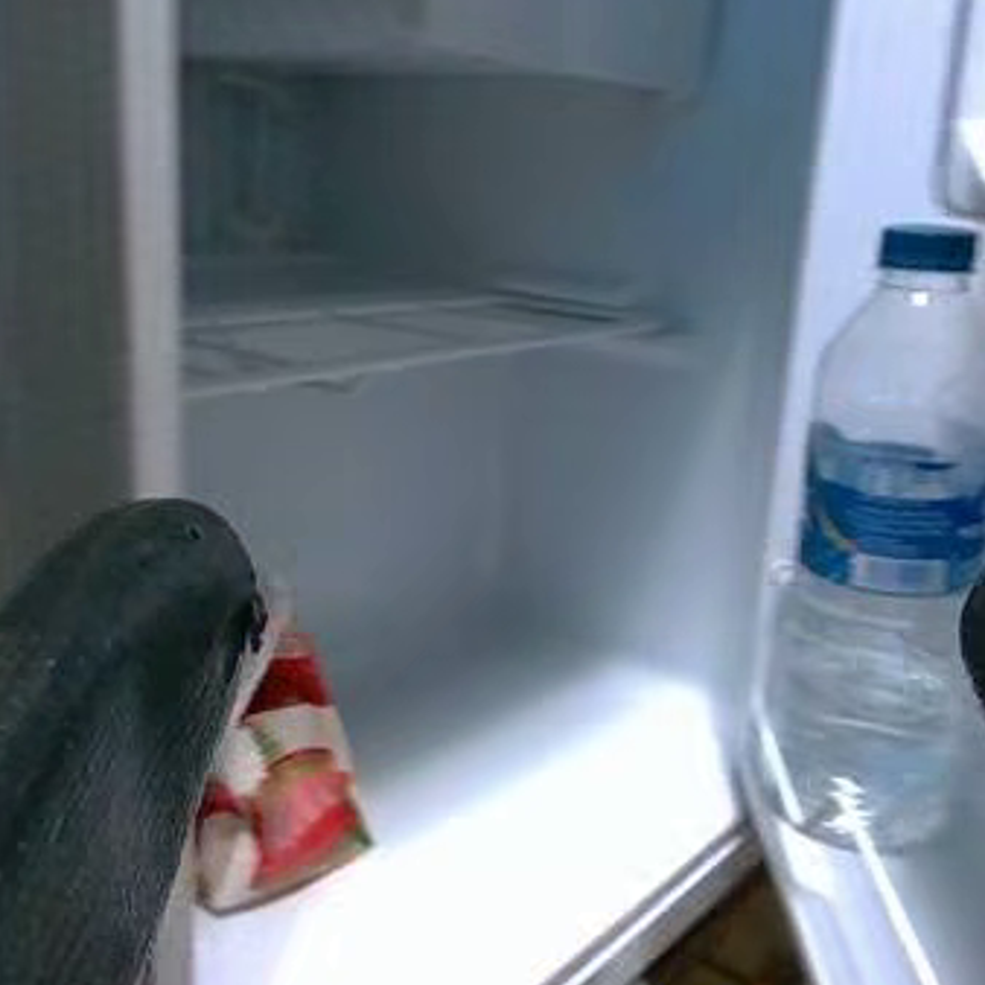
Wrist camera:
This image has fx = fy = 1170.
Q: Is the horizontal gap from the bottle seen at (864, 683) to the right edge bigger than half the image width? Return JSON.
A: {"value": "no"}
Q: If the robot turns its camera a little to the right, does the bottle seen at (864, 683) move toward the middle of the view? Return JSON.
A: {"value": "yes"}
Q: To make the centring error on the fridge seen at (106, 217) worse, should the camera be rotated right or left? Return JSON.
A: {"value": "right"}
